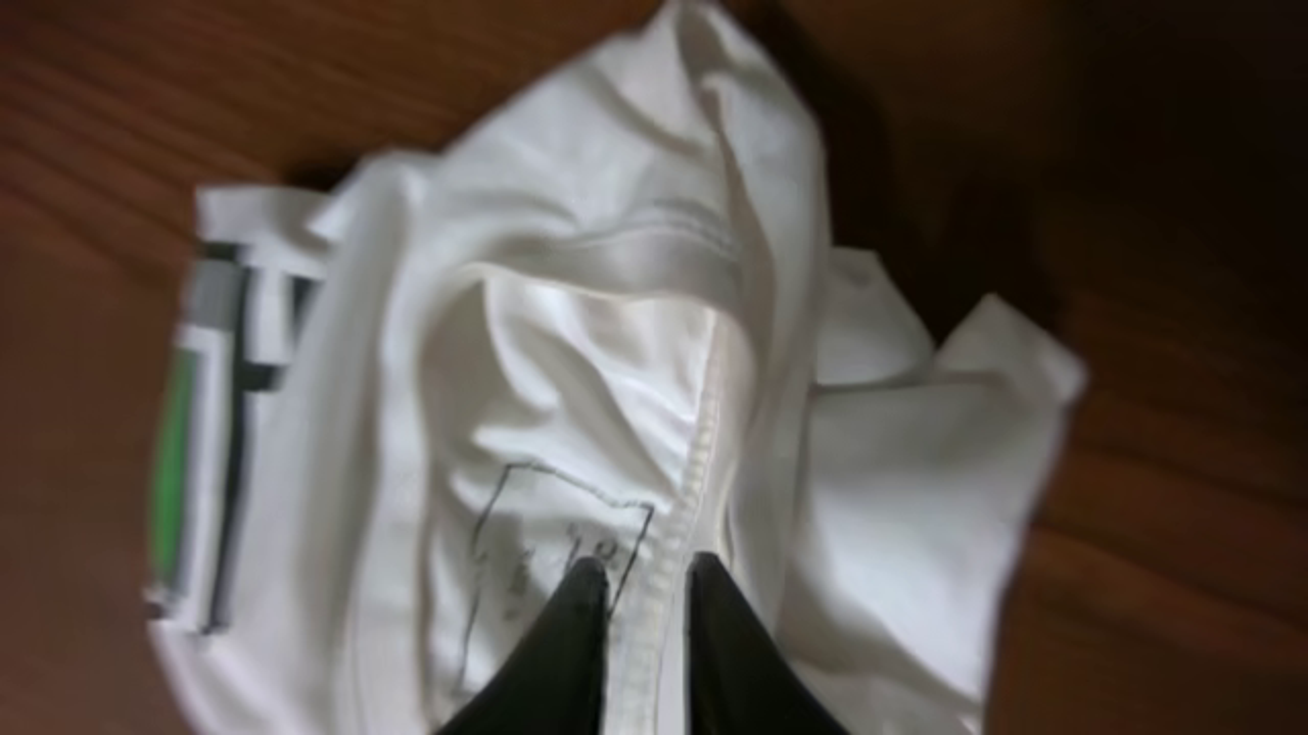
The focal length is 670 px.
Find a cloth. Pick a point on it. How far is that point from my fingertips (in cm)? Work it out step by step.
Where the fingertips would meet: pixel (646, 608), depth ≈ 9.5 cm
Cloth: pixel (546, 354), depth ≈ 17.0 cm
Forward = object depth - fingertip depth = 17.0 - 9.5 = 7.5 cm
Right of the fingertips ≈ -2.6 cm
Down from the fingertips ≈ -3.8 cm
Straight-line distance = √(forward² + right² + down²) = √(7.5² + (-2.6)² + (-3.8)²) = 8.8 cm
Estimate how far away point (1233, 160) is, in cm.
18.1
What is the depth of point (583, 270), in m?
0.156
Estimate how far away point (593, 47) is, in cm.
20.6
